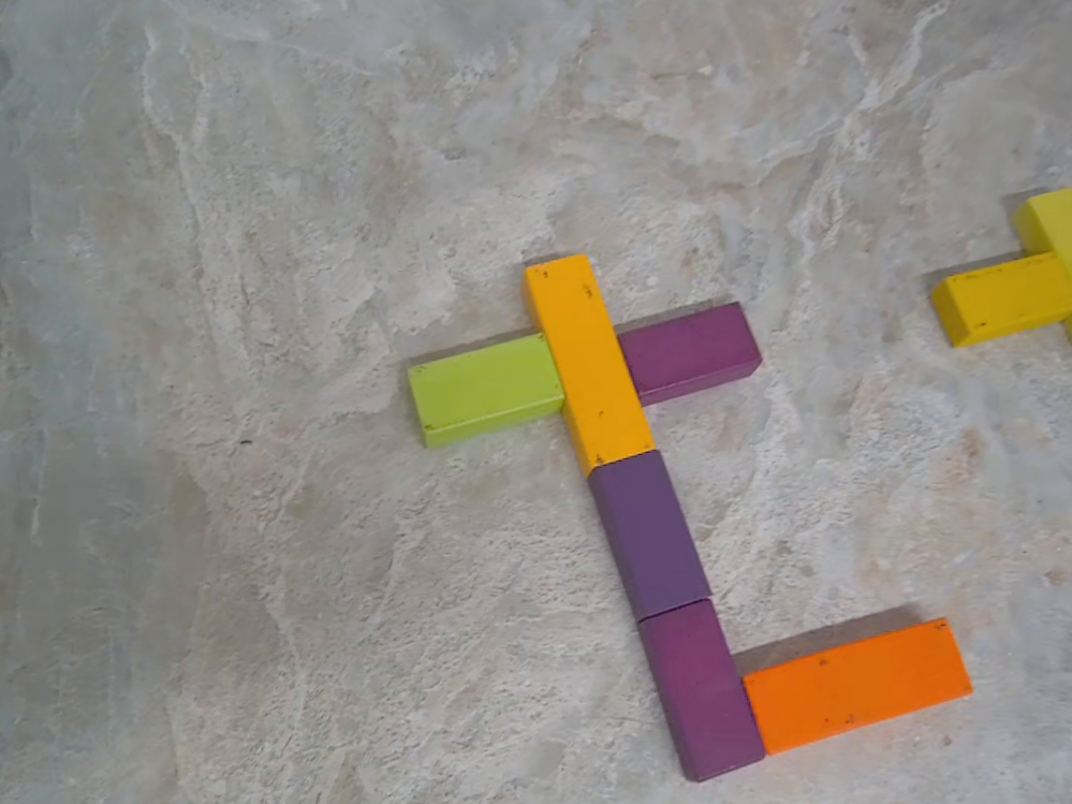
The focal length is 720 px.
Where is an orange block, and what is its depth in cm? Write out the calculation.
Location: (891, 674)
Edge pixels: (756, 715), (960, 653)
Span in the image = sqrt((960 - 756)**2 + (715 - 653)**2) = 213 px
Real span ~ 8.5 cm
Depth = focal length * real span / span in the image = 720 * 8.5 / 213 = 28.7 cm
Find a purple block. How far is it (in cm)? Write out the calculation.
Location: (698, 678)
Edge pixels: (662, 703), (740, 677)
Span in the image = sqrt((740 - 662)**2 + (703 - 677)**2) = 82 px
Real span ~ 3.1 cm
Depth = focal length * real span / span in the image = 720 * 3.1 / 82 = 27.2 cm
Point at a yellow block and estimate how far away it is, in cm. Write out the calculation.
Location: (604, 414)
Edge pixels: (554, 261), (620, 460)
Span in the image = sqrt((620 - 554)**2 + (460 - 261)**2) = 210 px
Real span ~ 8.7 cm
Depth = focal length * real span / span in the image = 720 * 8.7 / 210 = 29.8 cm
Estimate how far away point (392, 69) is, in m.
0.348
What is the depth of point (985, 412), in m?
0.322
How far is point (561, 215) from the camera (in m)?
0.333
